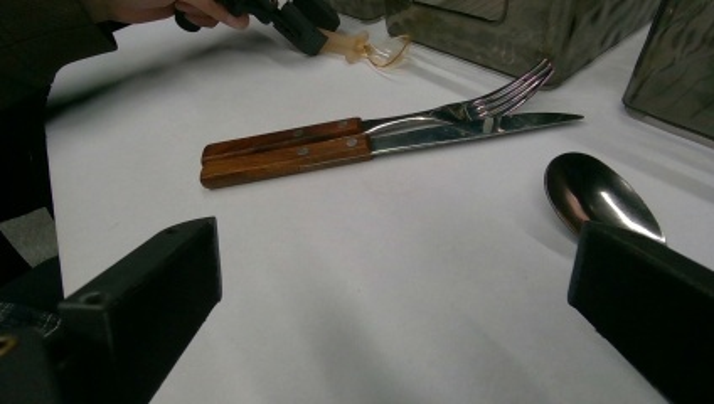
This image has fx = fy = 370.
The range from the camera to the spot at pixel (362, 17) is three hundred eighteen millimetres.
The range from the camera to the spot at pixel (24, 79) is two hundred eighty-seven millimetres.
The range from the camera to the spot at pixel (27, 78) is two hundred eighty-seven millimetres.
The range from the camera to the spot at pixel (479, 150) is one hundred eighty-six millimetres.
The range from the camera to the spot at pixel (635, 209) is one hundred thirty-three millimetres.
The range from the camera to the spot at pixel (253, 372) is one hundred thirty-four millimetres.
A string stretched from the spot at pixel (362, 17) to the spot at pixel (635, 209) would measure two hundred sixty-five millimetres.
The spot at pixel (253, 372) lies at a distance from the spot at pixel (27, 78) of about three hundred thirteen millimetres.
